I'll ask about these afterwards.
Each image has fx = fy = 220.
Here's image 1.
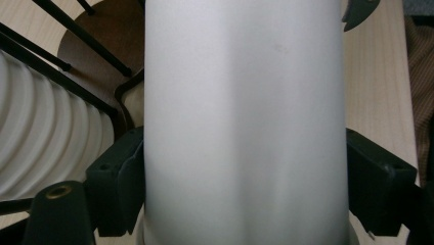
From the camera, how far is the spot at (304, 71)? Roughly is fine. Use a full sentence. The depth of the spot at (304, 71) is 6 cm.
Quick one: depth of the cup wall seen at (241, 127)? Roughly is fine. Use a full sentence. By my estimate, the cup wall seen at (241, 127) is 5 cm from the camera.
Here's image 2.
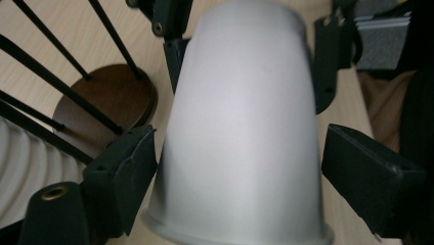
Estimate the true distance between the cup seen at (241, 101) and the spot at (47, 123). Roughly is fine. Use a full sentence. The Euclidean distance from the cup seen at (241, 101) to the spot at (47, 123) measures 21 cm.
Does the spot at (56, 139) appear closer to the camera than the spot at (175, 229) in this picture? No
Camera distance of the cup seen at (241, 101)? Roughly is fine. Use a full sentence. The cup seen at (241, 101) sits 8 cm from the camera.
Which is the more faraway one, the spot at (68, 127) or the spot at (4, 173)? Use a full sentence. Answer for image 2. For the spot at (68, 127) versus the spot at (4, 173), the deeper object is the spot at (68, 127).
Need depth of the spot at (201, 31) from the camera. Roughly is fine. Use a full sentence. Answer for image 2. Along the camera's viewing axis, the spot at (201, 31) is 10 cm out.
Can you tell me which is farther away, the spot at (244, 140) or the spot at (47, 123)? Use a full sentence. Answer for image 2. Between the spot at (244, 140) and the spot at (47, 123), the one lying at greater depth is the spot at (47, 123).
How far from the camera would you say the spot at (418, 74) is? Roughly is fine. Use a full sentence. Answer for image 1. The range from the camera to the spot at (418, 74) is 21 cm.
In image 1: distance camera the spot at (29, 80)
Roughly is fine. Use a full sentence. The image puts the spot at (29, 80) at a depth of 11 cm.
